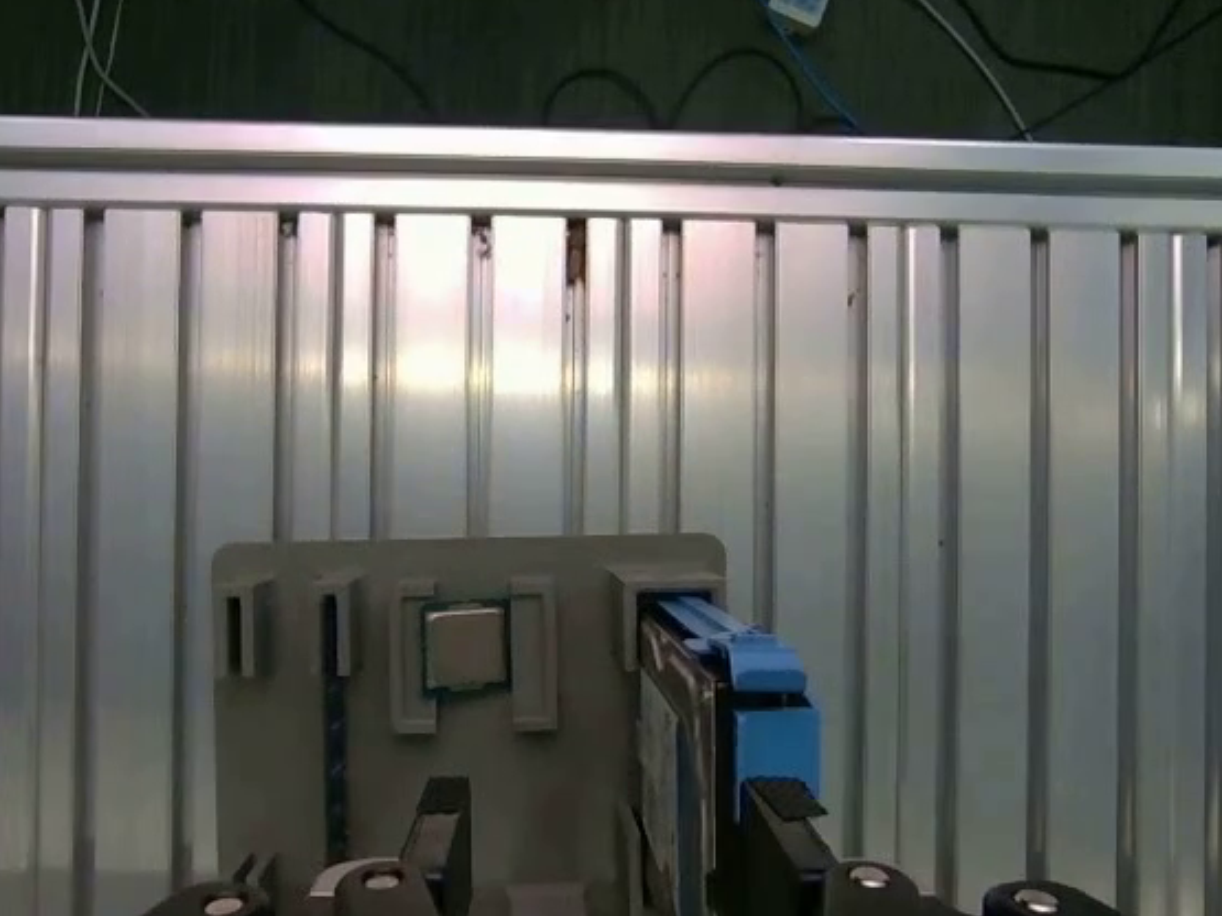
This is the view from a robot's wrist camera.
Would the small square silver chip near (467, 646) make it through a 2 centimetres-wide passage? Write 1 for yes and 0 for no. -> 0
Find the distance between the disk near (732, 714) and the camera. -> 20.6 centimetres or so.
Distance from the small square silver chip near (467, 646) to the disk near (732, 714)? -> Somewhere around 15.8 centimetres.
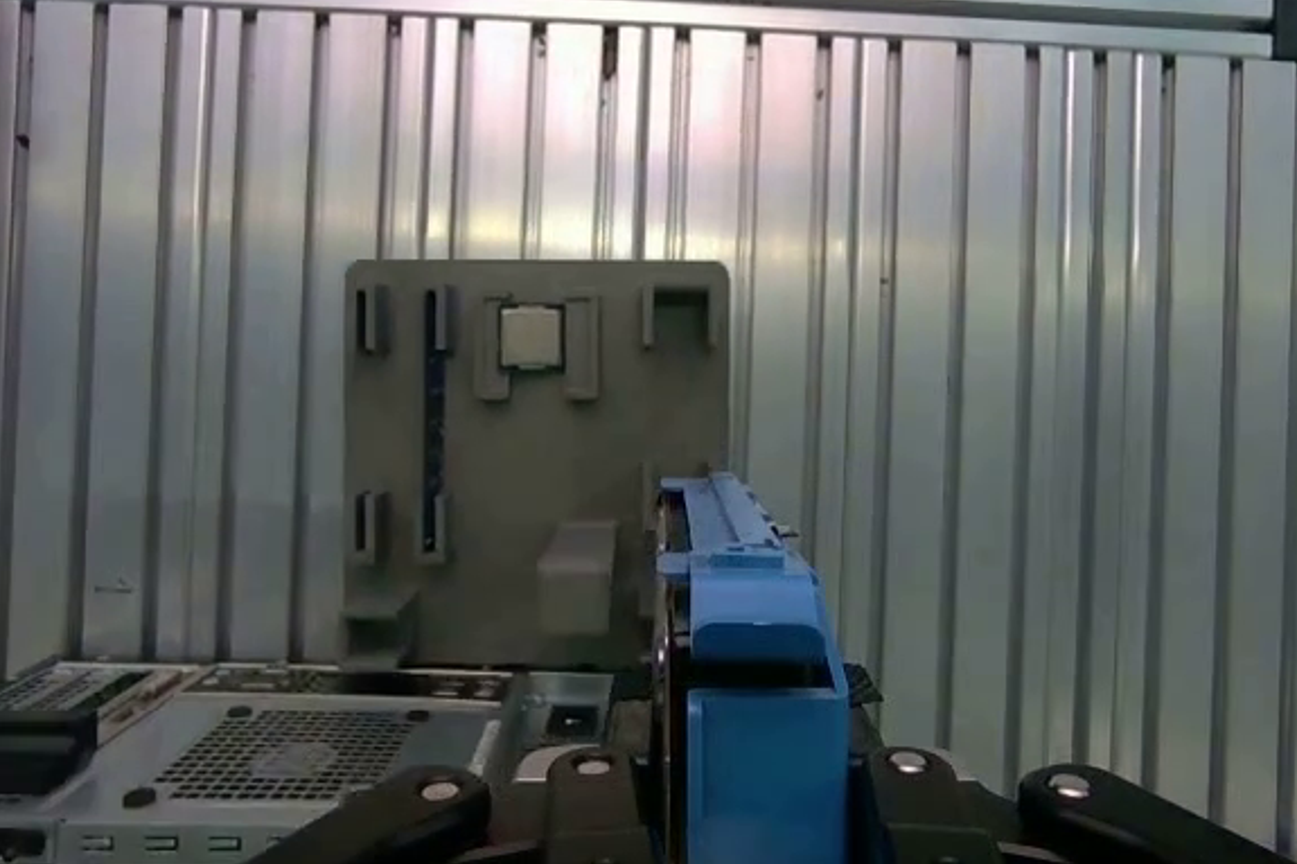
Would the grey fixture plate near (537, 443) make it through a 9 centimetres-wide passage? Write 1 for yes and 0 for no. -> 0
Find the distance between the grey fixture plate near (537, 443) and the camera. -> 48.5 centimetres or so.
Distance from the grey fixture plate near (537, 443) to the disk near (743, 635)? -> Somewhere around 37.6 centimetres.
